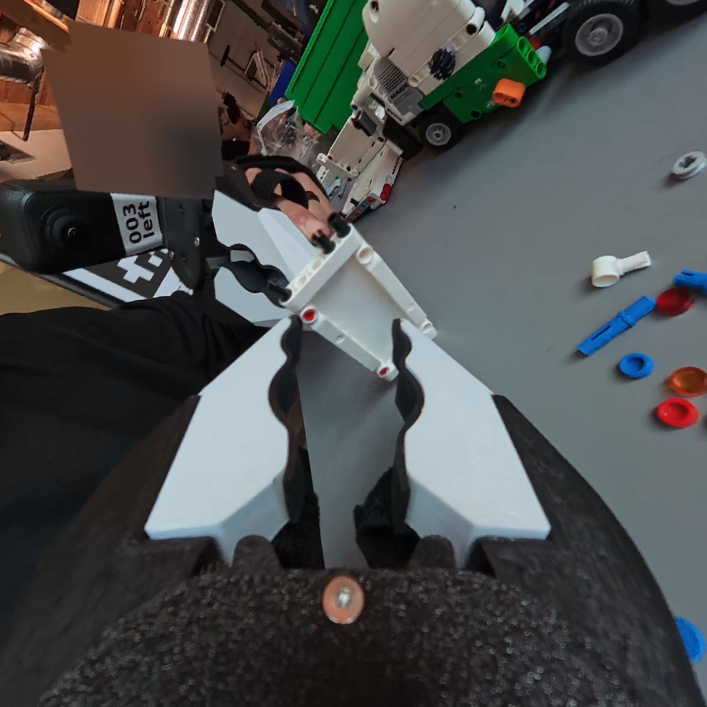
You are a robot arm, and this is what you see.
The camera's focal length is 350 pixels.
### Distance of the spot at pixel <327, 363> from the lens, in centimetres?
29.8 cm

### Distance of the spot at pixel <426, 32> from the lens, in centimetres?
18.7 cm

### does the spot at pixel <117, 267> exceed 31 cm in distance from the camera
yes

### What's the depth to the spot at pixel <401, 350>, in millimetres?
122 mm

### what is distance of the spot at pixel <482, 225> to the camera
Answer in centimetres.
19.8 cm

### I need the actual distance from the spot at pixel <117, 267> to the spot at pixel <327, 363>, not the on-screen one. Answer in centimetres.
55.4 cm

